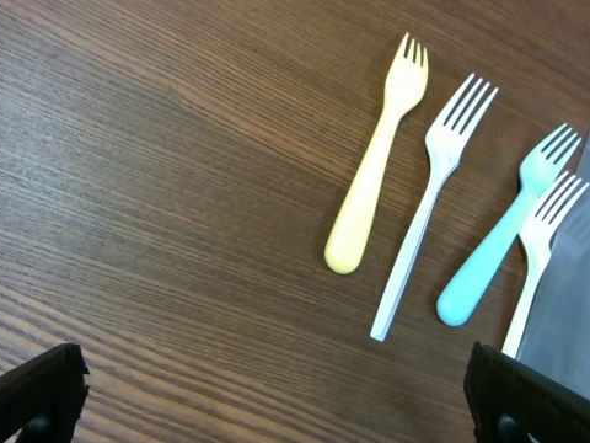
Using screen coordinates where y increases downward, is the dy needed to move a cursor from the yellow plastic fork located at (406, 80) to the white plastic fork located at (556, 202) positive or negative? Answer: Positive
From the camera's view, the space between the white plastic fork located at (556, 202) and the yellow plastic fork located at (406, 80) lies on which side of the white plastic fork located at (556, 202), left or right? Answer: Left
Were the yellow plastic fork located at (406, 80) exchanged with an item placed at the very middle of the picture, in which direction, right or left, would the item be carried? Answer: Right
